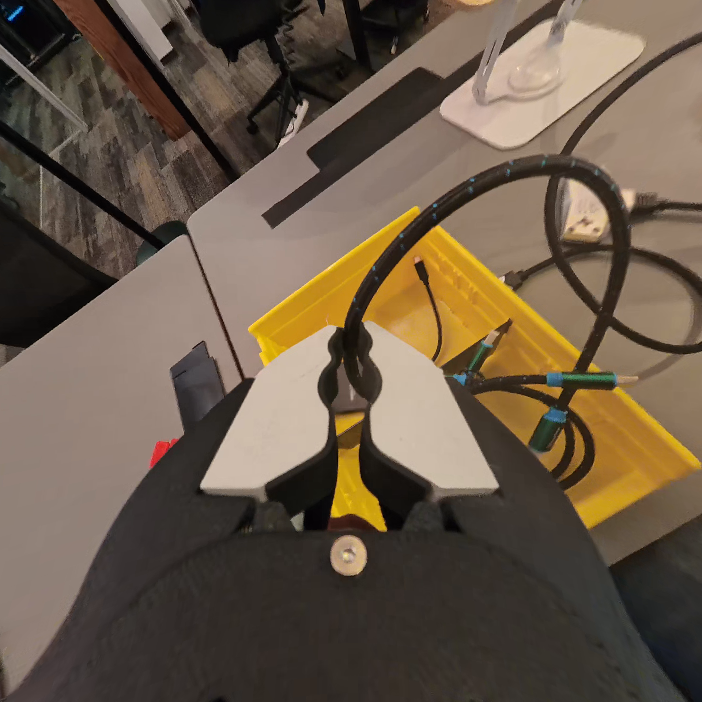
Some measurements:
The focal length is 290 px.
Question: Depth of the surface at 571,365 from the viewer?
A) 8.4in
B) 5.9in
Answer: A

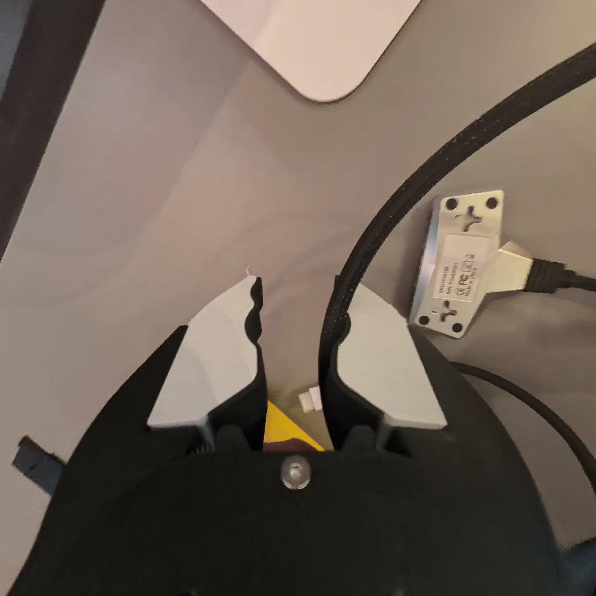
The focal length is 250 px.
Question: Depth of the surface at 140,256 from the viewer?
A) 8.8in
B) 4.3in
Answer: A

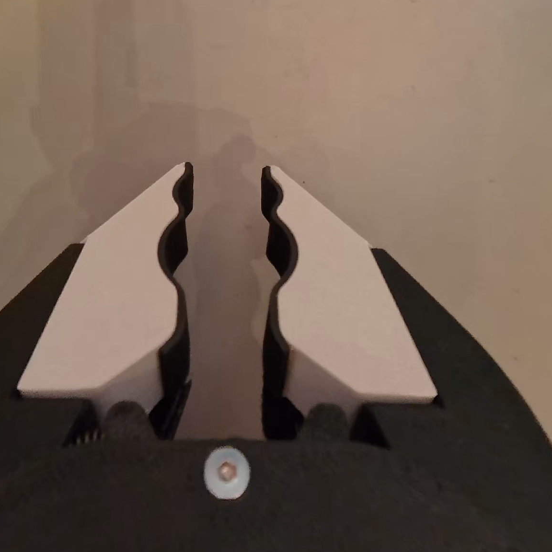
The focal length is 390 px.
Question: Depth of the surface at 208,381 from the viewer?
A) 27.0in
B) 3.4in
C) 6.8in
D) 13.5in
Answer: C

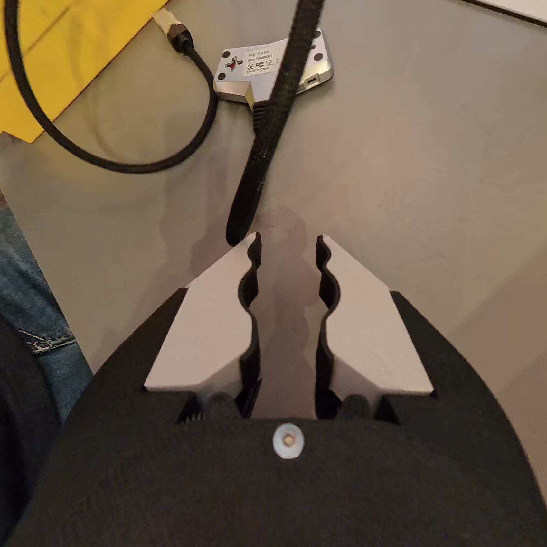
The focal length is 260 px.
Question: Depth of the surface at 437,200 from the viewer?
A) 6.4in
B) 10.6in
Answer: A

